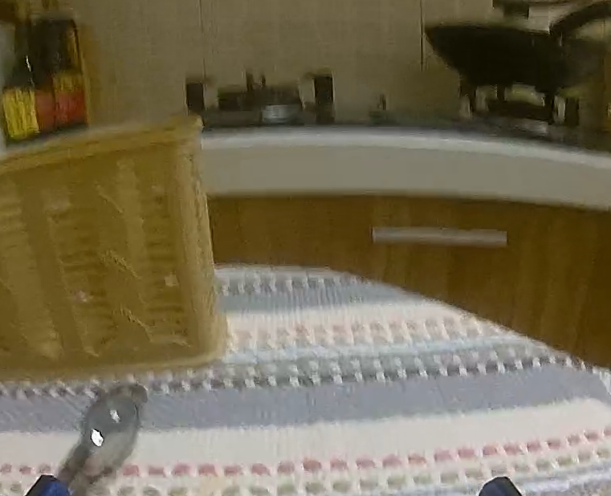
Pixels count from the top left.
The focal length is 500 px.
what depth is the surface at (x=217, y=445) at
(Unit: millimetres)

~237 mm

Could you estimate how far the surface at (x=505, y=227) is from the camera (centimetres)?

~49.4 cm

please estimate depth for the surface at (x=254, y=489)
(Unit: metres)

~0.208 m

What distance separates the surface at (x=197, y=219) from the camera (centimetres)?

~27.9 cm

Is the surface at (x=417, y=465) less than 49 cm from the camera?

yes

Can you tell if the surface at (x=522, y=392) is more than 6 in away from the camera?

yes

